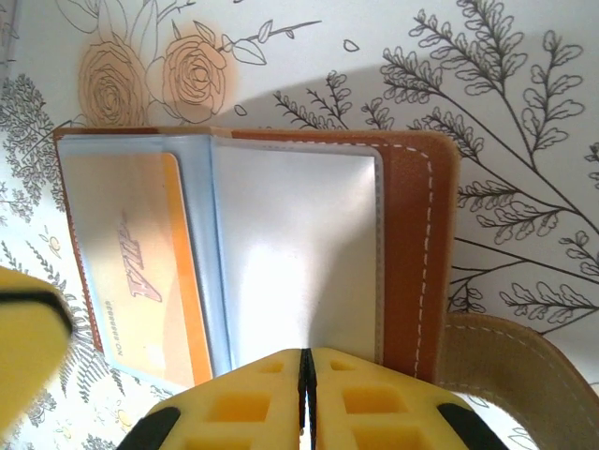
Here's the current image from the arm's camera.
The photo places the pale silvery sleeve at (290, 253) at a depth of 10cm.
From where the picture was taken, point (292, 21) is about 9cm away.
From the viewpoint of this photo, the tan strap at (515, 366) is 9cm away.
